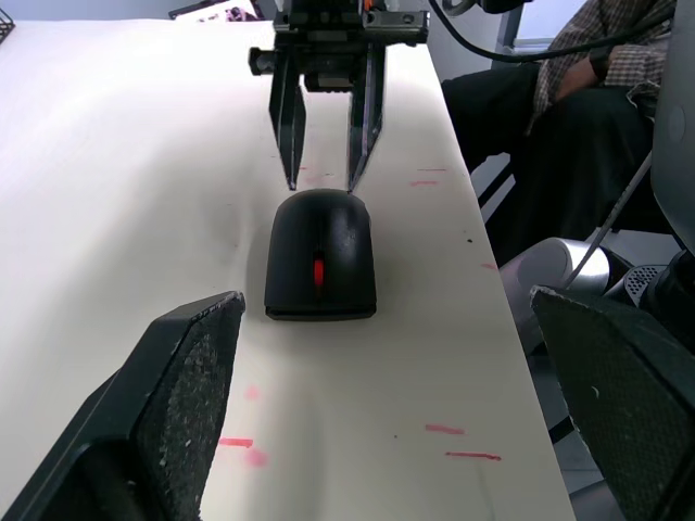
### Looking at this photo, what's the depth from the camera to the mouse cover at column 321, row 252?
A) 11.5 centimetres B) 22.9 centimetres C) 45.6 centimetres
B)

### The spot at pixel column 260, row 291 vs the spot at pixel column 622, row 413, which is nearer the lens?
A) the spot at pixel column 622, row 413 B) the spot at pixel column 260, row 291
A)

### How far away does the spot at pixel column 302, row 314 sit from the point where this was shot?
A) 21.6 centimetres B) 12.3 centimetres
A)

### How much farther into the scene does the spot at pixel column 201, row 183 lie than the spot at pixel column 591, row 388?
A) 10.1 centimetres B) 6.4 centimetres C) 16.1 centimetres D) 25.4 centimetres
D)

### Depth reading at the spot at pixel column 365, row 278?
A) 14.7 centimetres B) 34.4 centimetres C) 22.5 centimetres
C)

